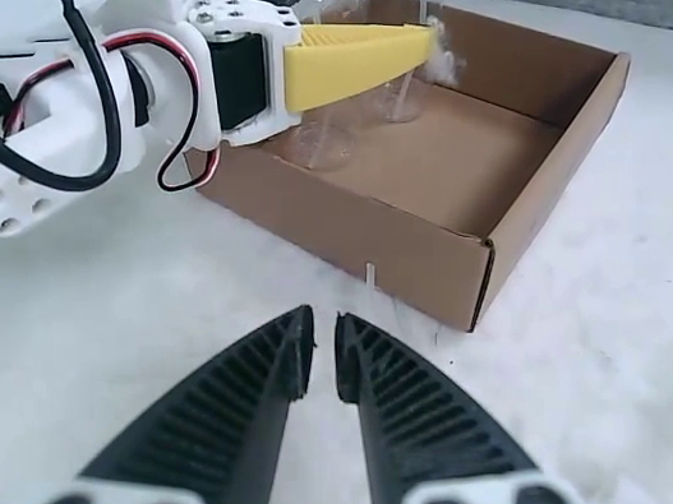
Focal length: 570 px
the spot at pixel (353, 236) camera depth	0.25 m.
point-to-point distance the spot at pixel (212, 301)–the spot at pixel (124, 26)	0.12 m.
lens-to-spot at pixel (212, 301) distance	0.25 m.
depth difference (the spot at pixel (124, 26) farther than the spot at pixel (160, 433))	0.09 m.
the spot at pixel (8, 341) depth estimate	0.24 m.
depth excess of the spot at pixel (216, 172) over the spot at pixel (262, 18)	0.09 m.
